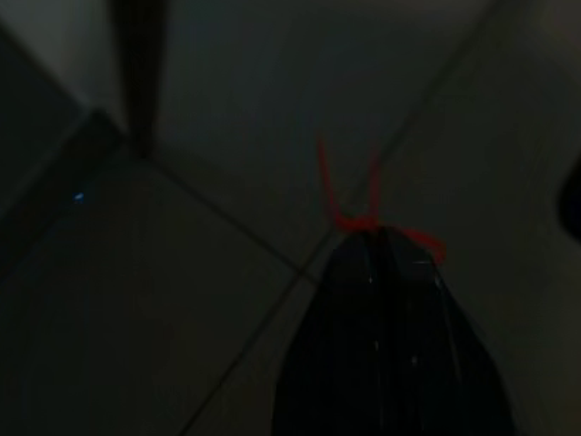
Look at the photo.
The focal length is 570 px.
(1) The spot at 388,256 vs the spot at 449,58: is the first one farther from the camera?
Solution: nope
(2) Quick one: how much further out is the spot at 183,425 than the spot at 422,275? Give it in inches. Round it.
Solution: approx. 22 in
(3) Please tell me the depth of the spot at 238,391 as seen from the camera. Give it in inches. Round it.
Solution: approx. 26 in
(4) In this picture, how far from the camera is the spot at 262,331? Give it in inches. Round it.
Solution: approx. 27 in
(5) Checking: how far is the spot at 214,194 from my camera right now? Give it in inches. Round it.
Solution: approx. 28 in
